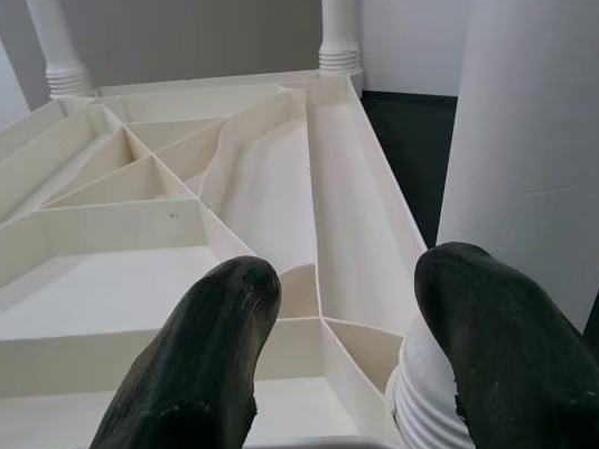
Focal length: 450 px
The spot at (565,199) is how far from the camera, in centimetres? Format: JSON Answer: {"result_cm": 7.9}
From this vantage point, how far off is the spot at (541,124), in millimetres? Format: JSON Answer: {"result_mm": 75}
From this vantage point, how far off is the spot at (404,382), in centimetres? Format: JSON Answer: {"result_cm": 10.6}
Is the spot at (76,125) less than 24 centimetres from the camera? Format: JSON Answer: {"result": false}
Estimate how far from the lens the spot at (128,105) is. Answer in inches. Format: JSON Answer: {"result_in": 17.3}
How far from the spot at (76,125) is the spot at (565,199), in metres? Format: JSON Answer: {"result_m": 0.412}
